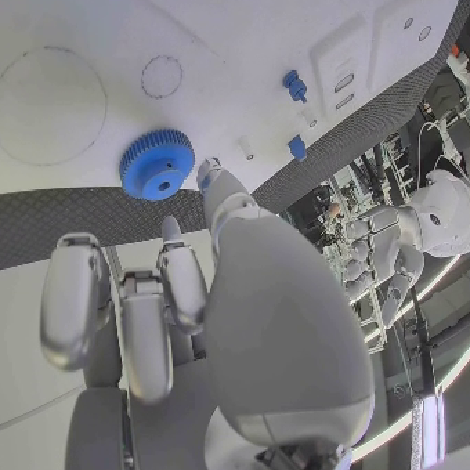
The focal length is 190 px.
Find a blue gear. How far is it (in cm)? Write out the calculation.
Location: (158, 163)
Opposite edges: (128, 193), (186, 135)
Apparent span = √((186 − 128)² + (193 − 135)²) = 82 px
Physical span ≈ 5.8 cm
Depth = focal length × physical span ÷ apparent span = 190 × 5.8 ÷ 82 = 13.4 cm
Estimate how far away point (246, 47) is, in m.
0.089
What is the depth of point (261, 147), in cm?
21.3
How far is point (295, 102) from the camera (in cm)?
15.8
